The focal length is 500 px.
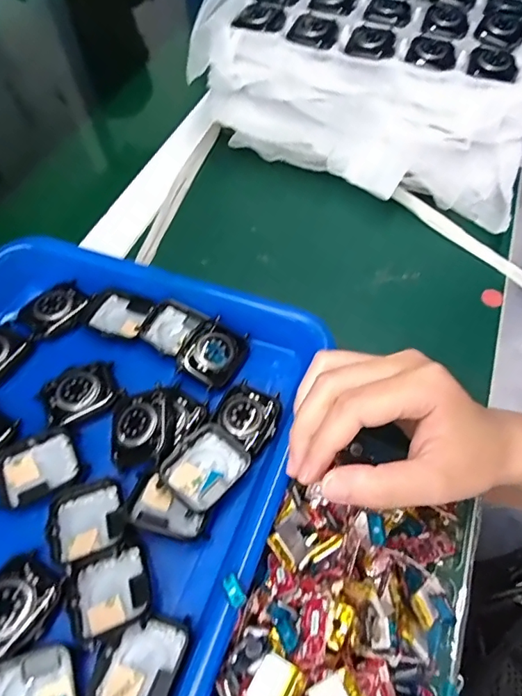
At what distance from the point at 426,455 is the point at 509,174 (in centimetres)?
27.7

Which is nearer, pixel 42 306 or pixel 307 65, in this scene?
pixel 42 306

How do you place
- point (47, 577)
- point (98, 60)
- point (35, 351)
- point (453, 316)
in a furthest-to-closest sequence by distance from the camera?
point (98, 60) > point (453, 316) > point (35, 351) > point (47, 577)

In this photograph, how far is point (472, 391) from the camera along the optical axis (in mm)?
352

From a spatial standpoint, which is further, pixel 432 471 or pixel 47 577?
pixel 47 577

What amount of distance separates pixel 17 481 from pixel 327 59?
1.207 ft

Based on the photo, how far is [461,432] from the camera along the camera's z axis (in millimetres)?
232

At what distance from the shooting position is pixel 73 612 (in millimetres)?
242

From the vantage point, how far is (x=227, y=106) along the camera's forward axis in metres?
0.441

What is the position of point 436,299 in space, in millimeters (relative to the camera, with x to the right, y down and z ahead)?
(139, -38, 381)

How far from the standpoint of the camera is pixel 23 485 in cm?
28.5

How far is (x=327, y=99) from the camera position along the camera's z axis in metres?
0.404

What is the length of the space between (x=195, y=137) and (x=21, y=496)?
0.331 meters

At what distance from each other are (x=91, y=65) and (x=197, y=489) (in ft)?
2.988

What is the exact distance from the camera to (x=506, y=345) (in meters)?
0.751

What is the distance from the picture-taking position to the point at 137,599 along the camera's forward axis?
0.806ft

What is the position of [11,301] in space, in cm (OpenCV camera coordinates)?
(-17.1, -3.2, 36.6)

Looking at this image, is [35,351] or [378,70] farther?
[378,70]

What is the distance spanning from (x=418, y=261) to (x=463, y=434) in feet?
0.648

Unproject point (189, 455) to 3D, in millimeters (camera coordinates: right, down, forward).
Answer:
(-39, 60, 283)

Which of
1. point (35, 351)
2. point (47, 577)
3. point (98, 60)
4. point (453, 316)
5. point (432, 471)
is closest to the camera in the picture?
point (432, 471)

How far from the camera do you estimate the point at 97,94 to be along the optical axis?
94.7cm

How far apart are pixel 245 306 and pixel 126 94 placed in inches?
35.05
